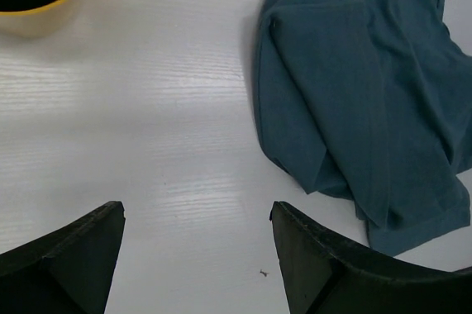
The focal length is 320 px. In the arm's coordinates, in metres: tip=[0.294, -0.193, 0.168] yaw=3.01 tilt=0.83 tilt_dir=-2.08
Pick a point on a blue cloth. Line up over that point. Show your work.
Blue cloth: pixel (362, 78)
Spot straight below the gripper: (140, 168)
Offset right in the image ≈ 0.223 m
Offset up in the image ≈ 0.086 m
Image right, in the arm's axes = (cos(yaw), sin(yaw)) = (cos(3.01), sin(3.01)) = (-0.991, 0.131)
Image up, in the arm's axes = (-sin(yaw), cos(yaw)) = (-0.131, -0.991)
Move = offset right × image right + offset up × image up = 0.223 × (-0.991, 0.131) + 0.086 × (-0.131, -0.991) = (-0.232, -0.056) m
New position = tip + move = (0.294, -0.193) + (-0.232, -0.056) = (0.062, -0.249) m
Length of the move = √((-0.232)² + (-0.056)²) = 0.239 m
Lined up before the move (within 0.02 m)? 0.239 ≥ 0.02, so no
